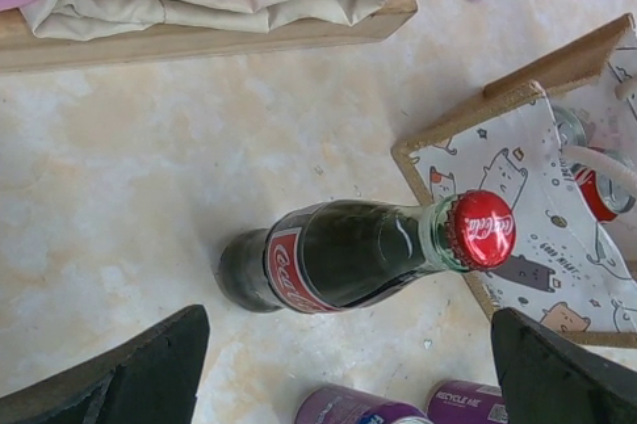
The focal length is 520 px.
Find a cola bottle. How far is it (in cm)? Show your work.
Pixel: (338, 255)
Endpoints: (357, 201), (375, 302)
Apparent size = sqrt((375 - 357)^2 + (302 - 201)^2) = 103 px
True size: about 4.7 cm
Depth = focal length * true size / apparent size = 520 * 4.7 / 103 = 23.7 cm
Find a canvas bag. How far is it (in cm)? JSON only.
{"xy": [607, 310], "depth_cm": 38.6}
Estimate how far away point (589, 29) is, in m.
0.599
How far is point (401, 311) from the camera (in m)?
0.442
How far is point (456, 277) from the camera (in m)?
0.473
